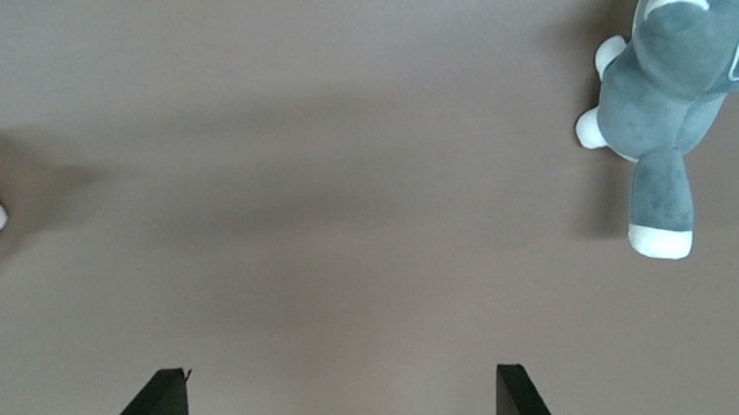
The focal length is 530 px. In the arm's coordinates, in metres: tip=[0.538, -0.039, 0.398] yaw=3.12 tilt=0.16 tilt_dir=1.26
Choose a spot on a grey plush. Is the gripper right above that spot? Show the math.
Grey plush: pixel (692, 60)
Spot straight below the gripper: (379, 137)
Offset right in the image ≈ 0.241 m
Offset up in the image ≈ 0.084 m
Image right, in the arm's axes = (cos(yaw), sin(yaw)) = (cos(3.12), sin(3.12)) = (-1.000, 0.022)
Image up, in the arm's axes = (-sin(yaw), cos(yaw)) = (-0.022, -1.000)
Move = offset right × image right + offset up × image up = 0.241 × (-1.000, 0.022) + 0.084 × (-0.022, -1.000) = (-0.243, -0.079) m
Goal = tip + move = (0.538, -0.039) + (-0.243, -0.079) = (0.295, -0.118) m
Distance to move = √((-0.243)² + (-0.079)²) = 0.256 m
Lined up (within 0.02 m)? 0.256 ≥ 0.02, so no
